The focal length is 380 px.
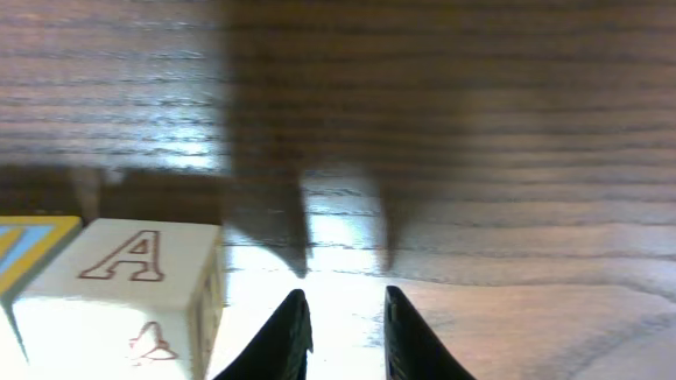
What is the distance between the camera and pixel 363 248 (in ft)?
0.332

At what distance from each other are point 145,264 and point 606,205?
0.115 meters

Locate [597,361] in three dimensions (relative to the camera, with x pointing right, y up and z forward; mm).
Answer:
(88, -58, 128)

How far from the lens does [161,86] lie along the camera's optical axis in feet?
0.262

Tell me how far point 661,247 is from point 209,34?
0.133 metres

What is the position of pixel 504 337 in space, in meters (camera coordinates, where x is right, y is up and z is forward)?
(0.053, -0.047, 0.120)

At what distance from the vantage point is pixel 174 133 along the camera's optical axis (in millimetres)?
85

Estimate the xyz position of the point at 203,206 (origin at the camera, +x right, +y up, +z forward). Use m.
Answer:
(-0.033, -0.004, 0.093)

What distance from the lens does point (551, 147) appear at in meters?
0.091

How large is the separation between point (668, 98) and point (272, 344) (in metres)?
0.104

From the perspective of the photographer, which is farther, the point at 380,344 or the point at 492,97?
the point at 380,344

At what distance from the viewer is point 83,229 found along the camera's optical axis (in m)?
0.093

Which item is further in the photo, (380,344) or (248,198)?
(380,344)

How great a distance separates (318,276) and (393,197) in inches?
1.21

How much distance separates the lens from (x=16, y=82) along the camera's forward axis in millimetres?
77

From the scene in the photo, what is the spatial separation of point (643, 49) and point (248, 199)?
0.317ft

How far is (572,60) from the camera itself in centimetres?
8.3

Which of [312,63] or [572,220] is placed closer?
[312,63]

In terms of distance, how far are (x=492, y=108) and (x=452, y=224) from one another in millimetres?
31

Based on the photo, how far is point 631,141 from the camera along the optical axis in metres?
0.092

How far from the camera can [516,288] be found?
0.111 meters
